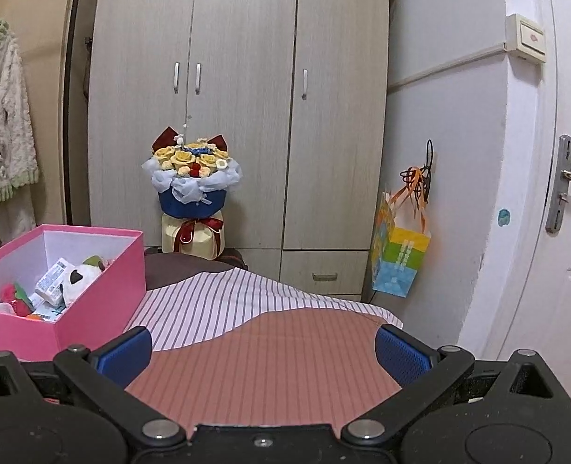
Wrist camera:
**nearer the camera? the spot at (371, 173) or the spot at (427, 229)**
the spot at (427, 229)

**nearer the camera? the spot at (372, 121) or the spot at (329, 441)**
the spot at (329, 441)

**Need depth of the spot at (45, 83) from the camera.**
about 1019 mm

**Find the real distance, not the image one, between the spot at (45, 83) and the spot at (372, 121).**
about 1249 mm

